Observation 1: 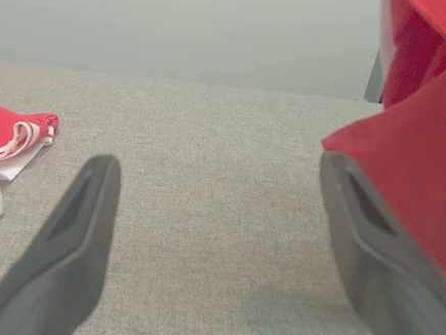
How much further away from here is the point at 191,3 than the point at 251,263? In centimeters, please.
38.1

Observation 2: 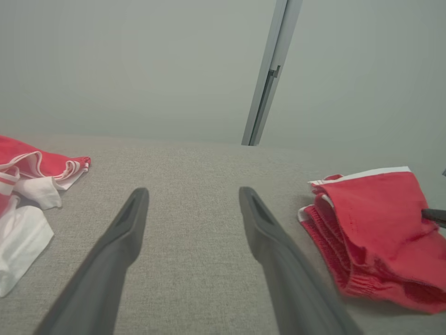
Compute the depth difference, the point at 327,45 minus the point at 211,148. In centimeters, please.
22.1

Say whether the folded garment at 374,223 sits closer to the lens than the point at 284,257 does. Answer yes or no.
no

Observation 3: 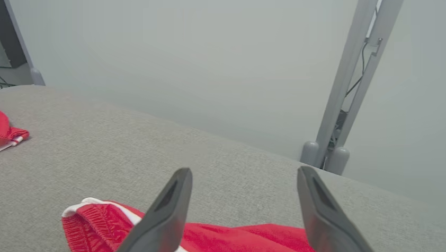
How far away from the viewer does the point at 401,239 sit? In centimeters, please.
30.8

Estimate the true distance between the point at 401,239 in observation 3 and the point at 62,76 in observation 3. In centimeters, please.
101.4

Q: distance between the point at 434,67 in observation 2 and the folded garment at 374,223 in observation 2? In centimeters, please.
84.0

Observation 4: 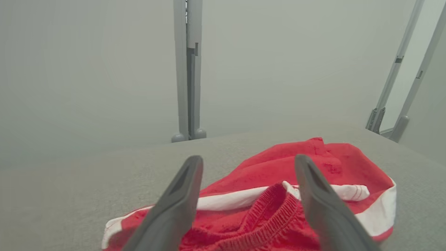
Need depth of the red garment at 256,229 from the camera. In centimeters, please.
20.2

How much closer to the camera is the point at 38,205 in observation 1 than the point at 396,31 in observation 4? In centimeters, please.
58.2

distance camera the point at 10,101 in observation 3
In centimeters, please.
51.9

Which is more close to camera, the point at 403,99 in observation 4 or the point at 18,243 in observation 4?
point at 18,243 in observation 4

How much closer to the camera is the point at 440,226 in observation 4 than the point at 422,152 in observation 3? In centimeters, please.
23.3

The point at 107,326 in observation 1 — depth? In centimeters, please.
24.2

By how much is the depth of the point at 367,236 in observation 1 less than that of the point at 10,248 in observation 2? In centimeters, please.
8.0

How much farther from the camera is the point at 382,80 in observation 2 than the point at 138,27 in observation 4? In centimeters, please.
21.9

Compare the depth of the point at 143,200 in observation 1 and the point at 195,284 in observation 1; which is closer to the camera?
point at 195,284 in observation 1

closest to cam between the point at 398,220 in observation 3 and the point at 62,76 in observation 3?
point at 398,220 in observation 3

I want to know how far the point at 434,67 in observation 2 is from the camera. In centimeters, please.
76.5

